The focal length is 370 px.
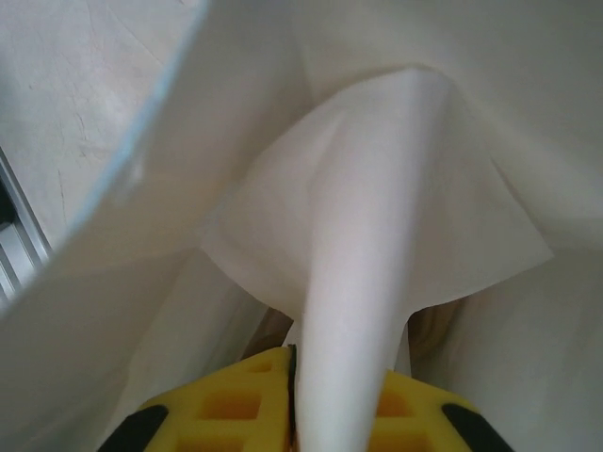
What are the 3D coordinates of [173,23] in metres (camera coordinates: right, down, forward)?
(-0.106, -0.175, 0.315)

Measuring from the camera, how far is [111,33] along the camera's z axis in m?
0.325

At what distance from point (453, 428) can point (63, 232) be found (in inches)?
14.32

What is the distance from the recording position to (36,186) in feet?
1.107

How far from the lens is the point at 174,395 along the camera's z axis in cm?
6.7

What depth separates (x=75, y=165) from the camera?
33.0 cm

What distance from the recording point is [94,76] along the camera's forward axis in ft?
1.075

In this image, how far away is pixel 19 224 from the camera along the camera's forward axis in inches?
13.41

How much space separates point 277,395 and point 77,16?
39.5cm

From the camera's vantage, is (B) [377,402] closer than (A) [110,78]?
Yes

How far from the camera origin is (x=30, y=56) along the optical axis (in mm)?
339

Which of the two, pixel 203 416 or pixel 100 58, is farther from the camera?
pixel 100 58

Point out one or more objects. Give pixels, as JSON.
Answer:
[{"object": "folded white napkin", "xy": [377, 217]}]

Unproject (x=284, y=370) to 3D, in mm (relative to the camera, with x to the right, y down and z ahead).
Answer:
(-3, 29, 75)

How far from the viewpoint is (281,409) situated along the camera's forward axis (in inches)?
2.44

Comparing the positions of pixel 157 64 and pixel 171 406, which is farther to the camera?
pixel 157 64

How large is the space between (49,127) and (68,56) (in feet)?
0.217

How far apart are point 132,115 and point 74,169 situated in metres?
0.073
